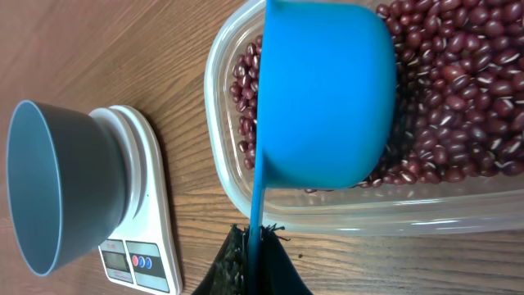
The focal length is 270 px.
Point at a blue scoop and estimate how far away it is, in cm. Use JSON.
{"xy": [328, 81], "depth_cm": 9.2}
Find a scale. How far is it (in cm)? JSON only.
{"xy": [137, 249], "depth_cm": 29.9}
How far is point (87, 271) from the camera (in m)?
0.431
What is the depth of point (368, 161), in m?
0.099
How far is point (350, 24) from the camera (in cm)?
9.6
